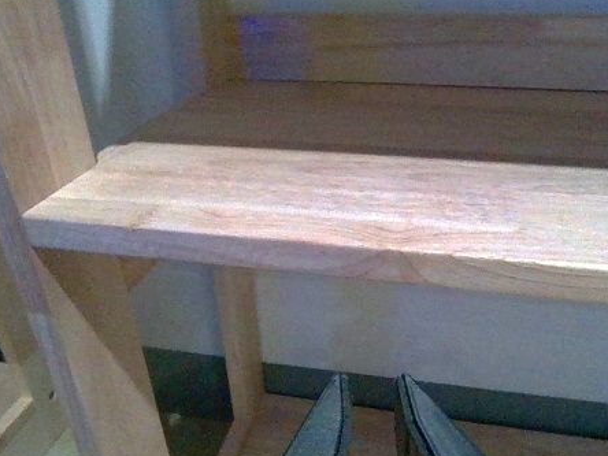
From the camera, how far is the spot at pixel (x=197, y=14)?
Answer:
0.484 m
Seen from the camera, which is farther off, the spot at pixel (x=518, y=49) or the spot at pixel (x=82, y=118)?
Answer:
the spot at pixel (x=518, y=49)
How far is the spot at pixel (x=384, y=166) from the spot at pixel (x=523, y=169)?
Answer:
0.078 m
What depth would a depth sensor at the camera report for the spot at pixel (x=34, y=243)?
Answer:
0.271 m
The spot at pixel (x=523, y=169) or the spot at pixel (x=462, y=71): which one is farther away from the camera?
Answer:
the spot at pixel (x=462, y=71)
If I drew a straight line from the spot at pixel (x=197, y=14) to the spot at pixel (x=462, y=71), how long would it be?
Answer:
0.231 m
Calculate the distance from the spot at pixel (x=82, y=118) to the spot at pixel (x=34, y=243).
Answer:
0.075 m
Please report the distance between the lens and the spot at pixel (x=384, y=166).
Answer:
0.309 m
